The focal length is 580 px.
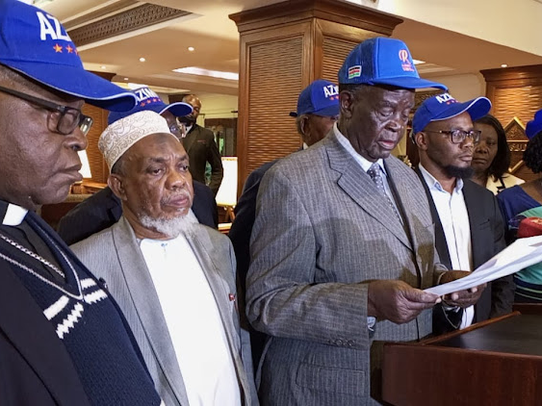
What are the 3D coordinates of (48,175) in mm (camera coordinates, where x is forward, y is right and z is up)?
(908, -341, 42)

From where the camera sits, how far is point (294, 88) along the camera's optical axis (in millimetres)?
5051

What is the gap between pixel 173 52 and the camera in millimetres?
8188

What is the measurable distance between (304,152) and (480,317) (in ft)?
3.37

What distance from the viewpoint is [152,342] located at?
58.0 inches

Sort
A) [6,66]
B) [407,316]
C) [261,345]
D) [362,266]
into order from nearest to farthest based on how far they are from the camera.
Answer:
[6,66]
[407,316]
[362,266]
[261,345]

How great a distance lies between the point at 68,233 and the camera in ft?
6.97

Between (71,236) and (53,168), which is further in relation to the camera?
(71,236)

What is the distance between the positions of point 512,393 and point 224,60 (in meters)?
8.39

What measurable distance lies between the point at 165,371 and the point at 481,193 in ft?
5.06

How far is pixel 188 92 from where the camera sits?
16097 millimetres

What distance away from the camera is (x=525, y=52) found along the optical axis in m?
6.72

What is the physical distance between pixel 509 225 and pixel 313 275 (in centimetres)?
124

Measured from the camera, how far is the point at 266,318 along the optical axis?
1.46 meters

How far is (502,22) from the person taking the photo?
6312 millimetres

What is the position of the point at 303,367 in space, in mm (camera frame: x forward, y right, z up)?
(1514, 86, -431)

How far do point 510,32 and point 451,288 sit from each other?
6.16 m

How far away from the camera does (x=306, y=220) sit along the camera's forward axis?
1.48m

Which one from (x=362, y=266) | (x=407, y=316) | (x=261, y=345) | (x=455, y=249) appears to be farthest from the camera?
(x=455, y=249)

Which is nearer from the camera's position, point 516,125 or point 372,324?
point 372,324

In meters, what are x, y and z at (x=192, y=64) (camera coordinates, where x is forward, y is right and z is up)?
(9.36, -1.26, 2.21)

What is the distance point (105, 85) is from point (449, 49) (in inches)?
260

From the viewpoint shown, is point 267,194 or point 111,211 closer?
point 267,194
